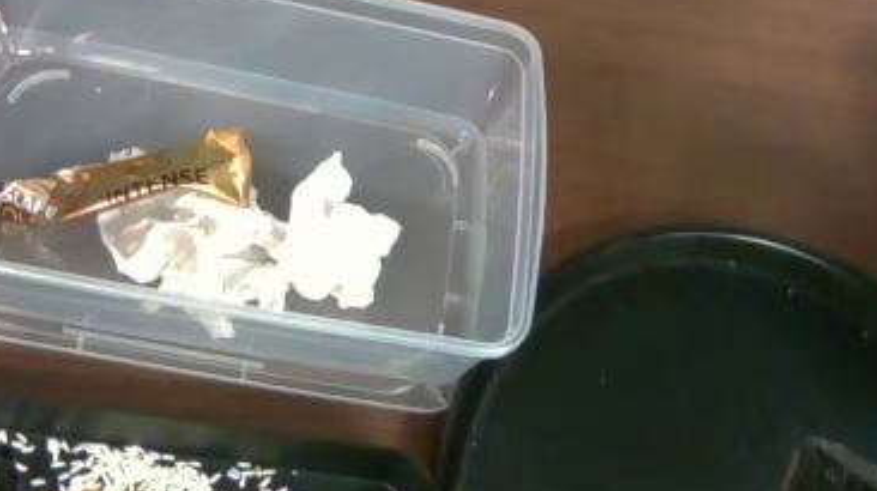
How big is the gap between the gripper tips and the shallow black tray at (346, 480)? approx 318 millimeters
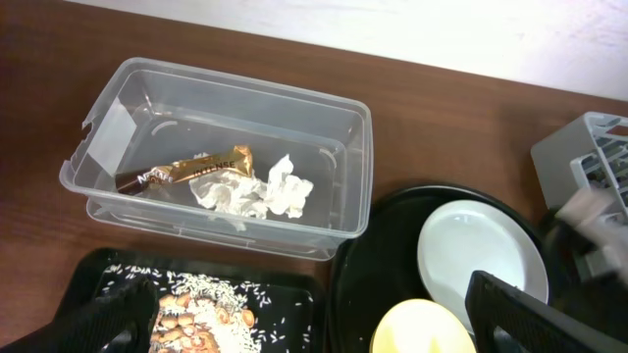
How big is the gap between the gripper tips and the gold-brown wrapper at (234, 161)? approx 330 millimeters
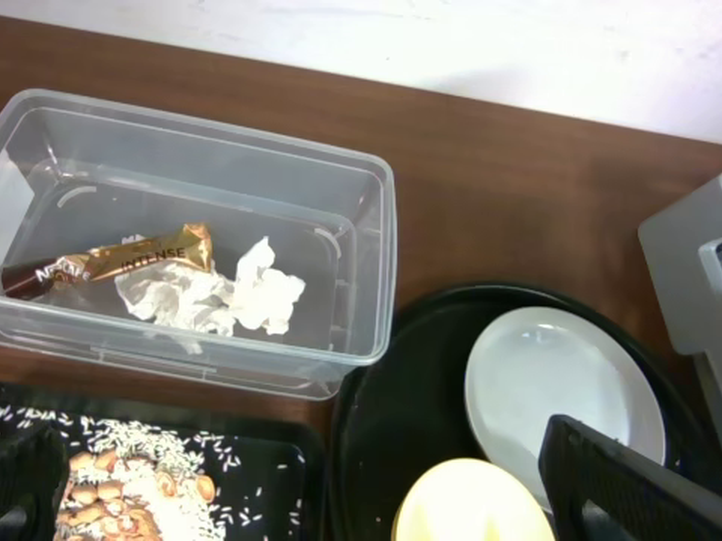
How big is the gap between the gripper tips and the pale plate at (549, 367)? approx 440 millimeters
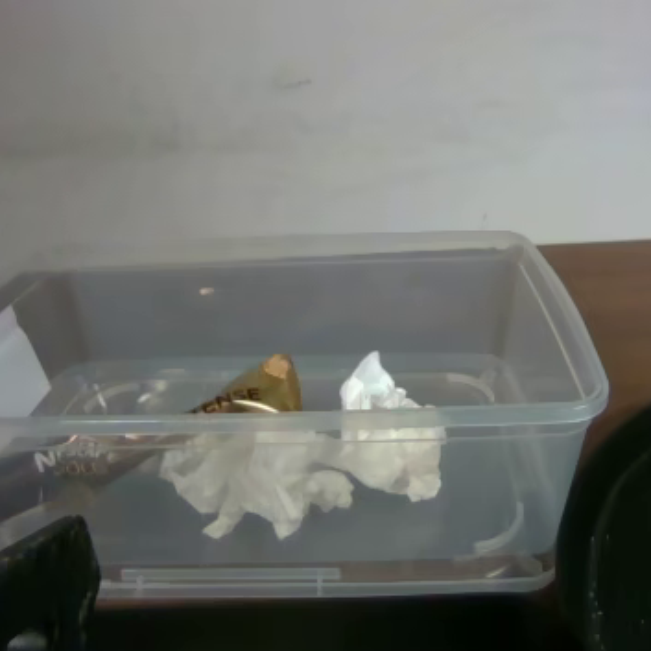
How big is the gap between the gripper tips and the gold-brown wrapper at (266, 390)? approx 245 millimeters
